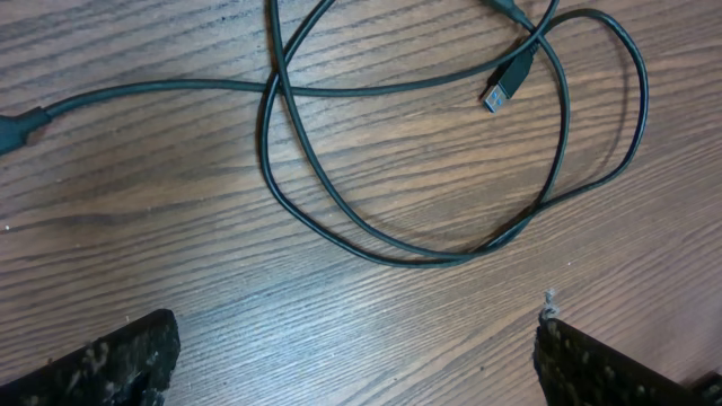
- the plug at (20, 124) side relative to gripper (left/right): left
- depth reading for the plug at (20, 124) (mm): 150
